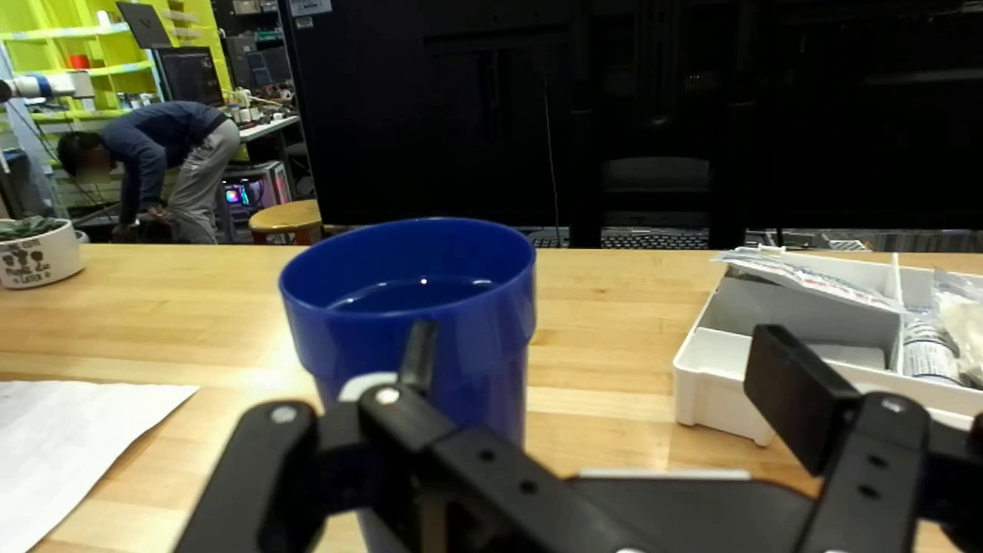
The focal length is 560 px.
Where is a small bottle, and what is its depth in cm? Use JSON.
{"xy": [928, 357], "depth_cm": 31.5}
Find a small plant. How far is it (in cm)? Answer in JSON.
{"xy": [31, 227], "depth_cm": 65.2}
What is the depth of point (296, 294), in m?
0.194
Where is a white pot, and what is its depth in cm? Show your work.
Location: (38, 262)
Edges: (31, 236), (47, 284)
Span in the image = sqrt((47 - 31)^2 + (284 - 236)^2) = 51 px
Real span ≈ 5.6 cm
Depth = focal length * real span / span in the image = 560 * 5.6 / 51 = 61.5 cm
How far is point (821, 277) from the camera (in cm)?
33.8
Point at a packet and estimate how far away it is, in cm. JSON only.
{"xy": [814, 283], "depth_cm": 33.4}
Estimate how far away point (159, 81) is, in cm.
435.3
